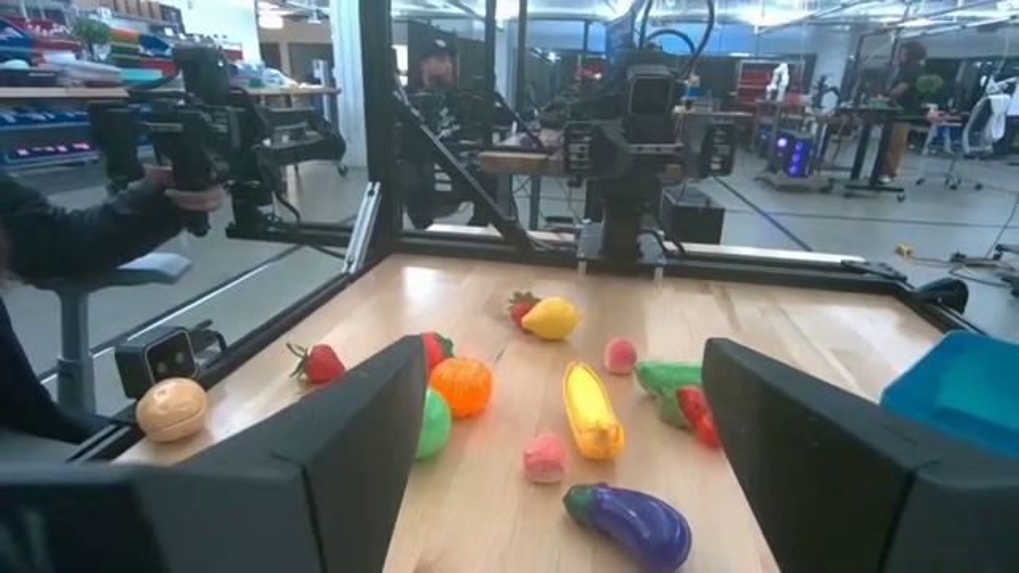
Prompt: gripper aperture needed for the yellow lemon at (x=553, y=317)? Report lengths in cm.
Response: 4.8 cm.

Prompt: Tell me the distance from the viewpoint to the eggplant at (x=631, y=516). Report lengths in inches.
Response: 11.3 in.

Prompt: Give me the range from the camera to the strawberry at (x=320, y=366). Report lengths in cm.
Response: 44.7 cm.

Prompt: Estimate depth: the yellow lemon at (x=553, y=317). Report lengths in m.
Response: 0.532 m.

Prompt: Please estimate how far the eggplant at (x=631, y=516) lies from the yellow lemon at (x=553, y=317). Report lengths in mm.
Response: 263 mm.

